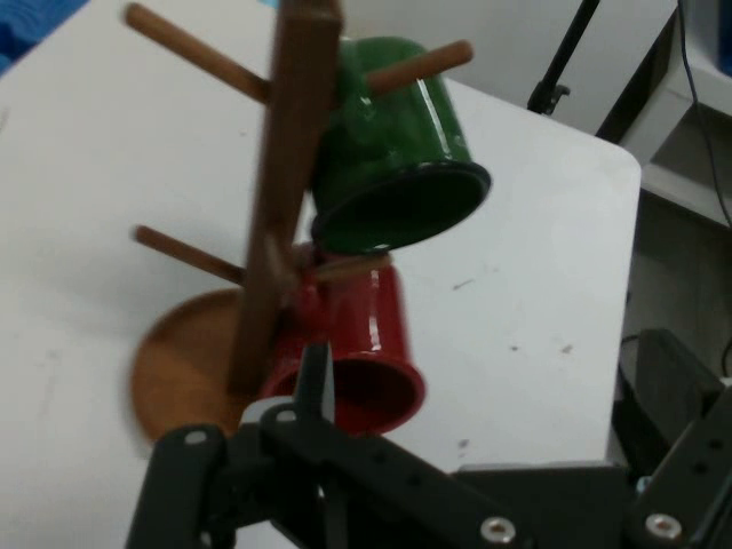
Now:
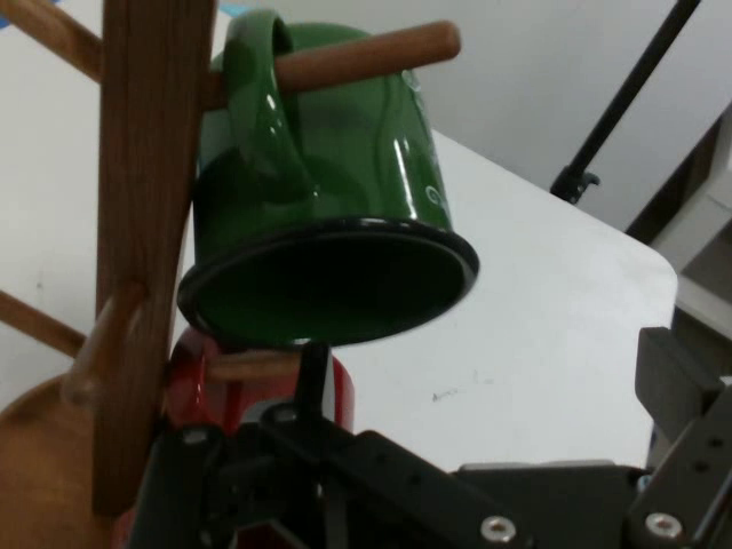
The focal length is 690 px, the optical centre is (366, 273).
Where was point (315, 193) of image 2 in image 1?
[390, 152]
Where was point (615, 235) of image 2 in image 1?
[587, 139]
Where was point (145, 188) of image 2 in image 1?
[291, 163]
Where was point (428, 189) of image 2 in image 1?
[456, 137]
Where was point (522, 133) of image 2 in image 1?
[496, 50]
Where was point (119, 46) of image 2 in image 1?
[284, 85]
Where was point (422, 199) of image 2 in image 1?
[453, 145]
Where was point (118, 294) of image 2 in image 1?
[274, 231]
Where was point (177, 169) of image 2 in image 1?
[311, 150]
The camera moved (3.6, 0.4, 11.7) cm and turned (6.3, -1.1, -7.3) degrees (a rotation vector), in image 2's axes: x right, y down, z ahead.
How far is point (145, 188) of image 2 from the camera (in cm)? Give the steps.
Match in image 1: (291, 163)
Lens distortion: small
Corrected for the turn = (291, 163) rotated by (-6.3, 1.1, 7.3) degrees = (315, 232)
Disparity in x = 315 − 145 = 170 px
Pixels from centre = 315 − 366 = -51 px
Depth = (focal length × move right − pixels from centre × move ahead) / disparity = (690 × 3.6 − (-51) × 11.7) / 170 = (2484 − (-596.7)) / 170 = 3080.7 / 170 = 18.1 cm
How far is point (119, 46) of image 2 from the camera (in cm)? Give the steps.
Match in image 1: (284, 85)
Lens distortion: small
Corrected for the turn = (284, 85) rotated by (-6.3, 1.1, 7.3) degrees = (318, 157)
Disparity in x = 318 − 119 = 199 px
Pixels from centre = 318 − 366 = -48 px
Depth = (focal length × move right − pixels from centre × move ahead) / disparity = (690 × 3.6 − (-48) × 11.7) / 199 = (2484 − (-561.6)) / 199 = 3045.6 / 199 = 15.3 cm
